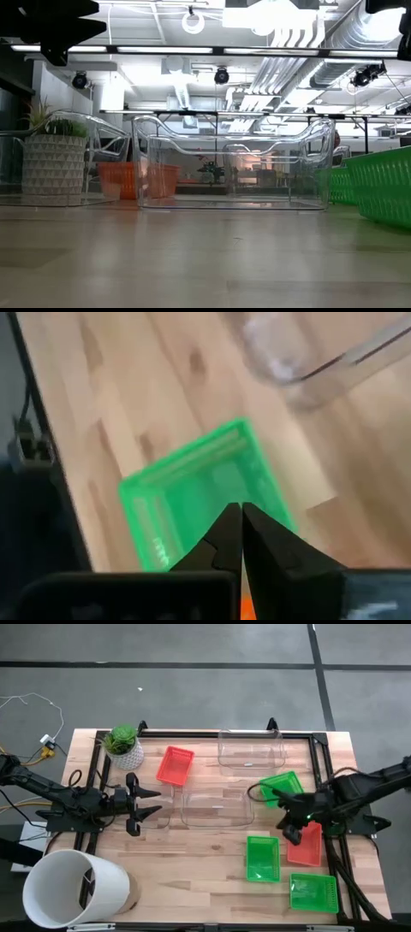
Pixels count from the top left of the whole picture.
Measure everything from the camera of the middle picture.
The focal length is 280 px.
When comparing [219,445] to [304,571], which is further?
[219,445]

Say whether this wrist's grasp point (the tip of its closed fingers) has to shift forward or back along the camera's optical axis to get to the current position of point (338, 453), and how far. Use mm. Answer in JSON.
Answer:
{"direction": "forward", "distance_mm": 146}

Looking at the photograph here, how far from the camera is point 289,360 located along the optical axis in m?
0.28

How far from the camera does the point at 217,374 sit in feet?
1.03

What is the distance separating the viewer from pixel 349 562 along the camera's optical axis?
24.4cm

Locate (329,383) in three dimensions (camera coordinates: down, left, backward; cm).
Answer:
(-7.9, -11.9, -26.2)

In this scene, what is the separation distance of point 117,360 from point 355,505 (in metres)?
0.34

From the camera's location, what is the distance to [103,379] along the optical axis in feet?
1.29

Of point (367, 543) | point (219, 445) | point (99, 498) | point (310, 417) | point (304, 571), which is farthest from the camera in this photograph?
point (99, 498)

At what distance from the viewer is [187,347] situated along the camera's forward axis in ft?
1.10

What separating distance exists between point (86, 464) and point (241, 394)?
0.779ft

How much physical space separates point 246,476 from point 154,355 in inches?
7.73

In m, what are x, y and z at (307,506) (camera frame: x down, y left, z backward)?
(0.039, -0.099, -0.263)

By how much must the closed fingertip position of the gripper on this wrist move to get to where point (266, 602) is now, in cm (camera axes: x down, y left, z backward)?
(1.7, -0.1, 3.7)

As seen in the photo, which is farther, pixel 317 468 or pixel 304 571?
pixel 317 468

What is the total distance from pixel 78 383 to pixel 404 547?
444 mm

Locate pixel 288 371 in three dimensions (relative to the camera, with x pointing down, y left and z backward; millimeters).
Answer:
(-96, -85, -280)

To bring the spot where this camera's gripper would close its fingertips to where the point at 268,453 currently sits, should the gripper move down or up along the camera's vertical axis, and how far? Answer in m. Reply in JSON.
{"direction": "up", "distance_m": 0.032}

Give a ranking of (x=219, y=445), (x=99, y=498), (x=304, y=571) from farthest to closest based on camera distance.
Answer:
(x=99, y=498), (x=219, y=445), (x=304, y=571)

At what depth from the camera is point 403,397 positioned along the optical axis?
23.4cm

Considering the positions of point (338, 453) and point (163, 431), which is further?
point (163, 431)

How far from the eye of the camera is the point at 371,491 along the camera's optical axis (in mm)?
240

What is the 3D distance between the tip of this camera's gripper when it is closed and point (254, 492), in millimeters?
183

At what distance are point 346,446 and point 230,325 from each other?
0.18m

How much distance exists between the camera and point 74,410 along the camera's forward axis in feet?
1.36

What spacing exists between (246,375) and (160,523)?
19.7cm

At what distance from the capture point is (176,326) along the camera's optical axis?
1.128 feet
